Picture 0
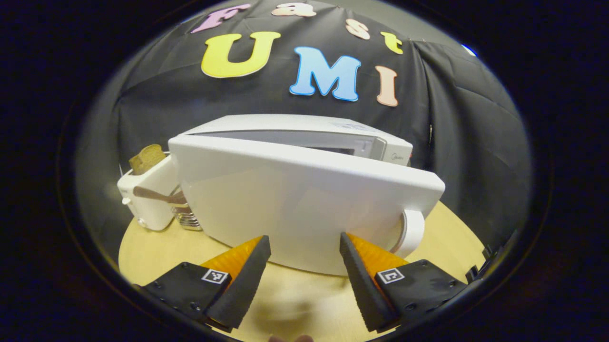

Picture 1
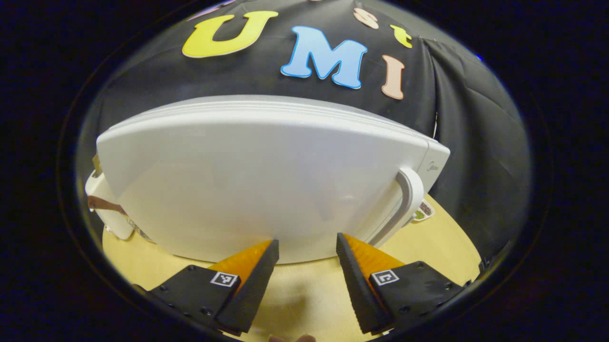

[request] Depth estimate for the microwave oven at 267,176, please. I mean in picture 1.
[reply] 9.7 centimeters
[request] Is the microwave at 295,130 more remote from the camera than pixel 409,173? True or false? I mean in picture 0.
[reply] True
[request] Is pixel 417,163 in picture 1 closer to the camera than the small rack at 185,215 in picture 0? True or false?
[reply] True
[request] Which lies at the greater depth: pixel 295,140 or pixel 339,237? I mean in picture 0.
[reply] Pixel 295,140
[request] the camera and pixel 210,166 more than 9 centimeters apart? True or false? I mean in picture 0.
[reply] True
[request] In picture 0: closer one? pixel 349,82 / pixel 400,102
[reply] Pixel 349,82
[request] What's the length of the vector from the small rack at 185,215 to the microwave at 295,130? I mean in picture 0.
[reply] 33.4 centimeters
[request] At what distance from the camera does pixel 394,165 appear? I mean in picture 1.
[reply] 11.9 centimeters
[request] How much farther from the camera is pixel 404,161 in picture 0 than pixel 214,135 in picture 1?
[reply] 18.4 centimeters
